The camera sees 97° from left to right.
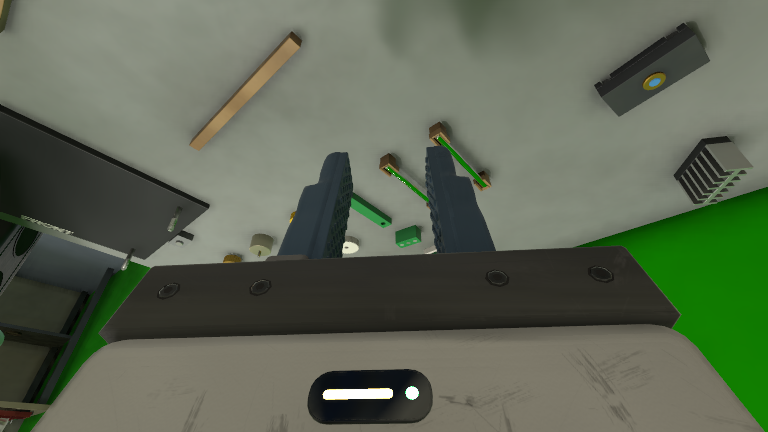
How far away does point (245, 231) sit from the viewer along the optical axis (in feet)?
1.260

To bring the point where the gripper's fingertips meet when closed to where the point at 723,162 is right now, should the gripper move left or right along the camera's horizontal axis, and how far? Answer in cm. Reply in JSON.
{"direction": "right", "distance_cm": 25.2}

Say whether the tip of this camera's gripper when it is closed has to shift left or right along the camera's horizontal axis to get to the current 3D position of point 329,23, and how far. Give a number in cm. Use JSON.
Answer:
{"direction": "left", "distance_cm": 3.4}

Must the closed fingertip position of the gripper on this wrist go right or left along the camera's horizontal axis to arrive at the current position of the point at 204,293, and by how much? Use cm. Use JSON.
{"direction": "left", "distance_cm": 4.1}

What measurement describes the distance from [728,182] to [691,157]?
0.032 m

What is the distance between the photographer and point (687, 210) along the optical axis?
1.147 feet

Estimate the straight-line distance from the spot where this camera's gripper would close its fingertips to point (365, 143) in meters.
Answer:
0.121

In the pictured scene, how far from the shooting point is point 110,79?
0.230m

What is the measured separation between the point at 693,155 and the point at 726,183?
0.104 ft

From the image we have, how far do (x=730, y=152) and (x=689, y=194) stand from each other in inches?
1.72

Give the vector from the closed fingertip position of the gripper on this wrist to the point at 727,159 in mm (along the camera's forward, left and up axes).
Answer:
(94, -256, 20)

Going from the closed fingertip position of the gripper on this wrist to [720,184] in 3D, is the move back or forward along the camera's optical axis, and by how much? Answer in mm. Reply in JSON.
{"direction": "forward", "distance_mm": 104}

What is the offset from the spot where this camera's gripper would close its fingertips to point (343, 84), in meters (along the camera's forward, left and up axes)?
(0.071, 0.030, 0.067)

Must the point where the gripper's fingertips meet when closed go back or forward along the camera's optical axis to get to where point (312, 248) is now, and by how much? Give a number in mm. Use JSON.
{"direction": "back", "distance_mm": 60}

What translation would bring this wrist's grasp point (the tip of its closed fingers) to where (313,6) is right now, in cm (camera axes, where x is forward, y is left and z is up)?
(3.1, 4.2, 9.6)

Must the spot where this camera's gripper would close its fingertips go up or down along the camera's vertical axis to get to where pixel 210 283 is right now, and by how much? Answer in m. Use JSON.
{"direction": "down", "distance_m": 0.038}

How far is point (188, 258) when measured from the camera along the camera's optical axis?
436 mm

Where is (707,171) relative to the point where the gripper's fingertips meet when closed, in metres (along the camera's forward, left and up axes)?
(0.107, -0.253, 0.012)

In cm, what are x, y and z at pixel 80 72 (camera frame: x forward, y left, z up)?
(22.6, 20.1, 9.5)

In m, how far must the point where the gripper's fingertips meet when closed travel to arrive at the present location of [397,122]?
0.109
